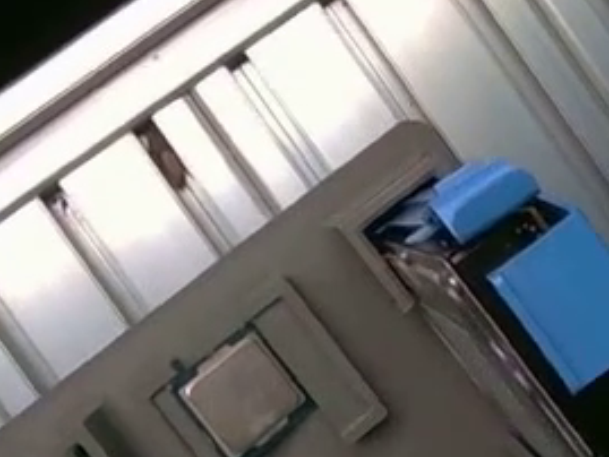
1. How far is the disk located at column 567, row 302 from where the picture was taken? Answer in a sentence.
The disk located at column 567, row 302 appears at a camera distance of 157 mm.
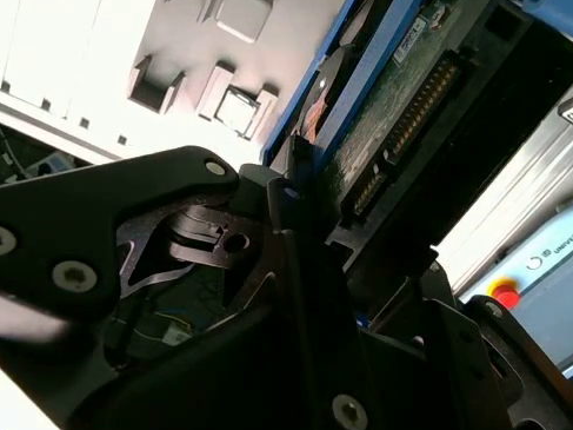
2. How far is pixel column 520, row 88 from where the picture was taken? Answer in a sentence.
Pixel column 520, row 88 appears at a camera distance of 94 mm.
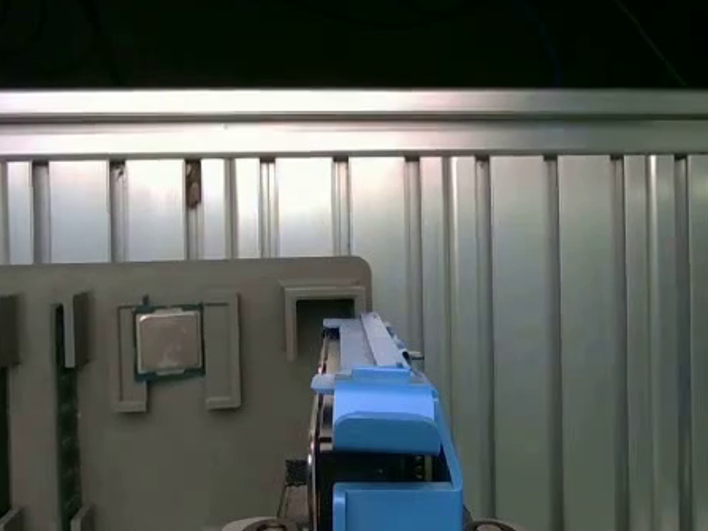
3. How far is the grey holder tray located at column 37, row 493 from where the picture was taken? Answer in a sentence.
The grey holder tray located at column 37, row 493 appears at a camera distance of 320 mm.
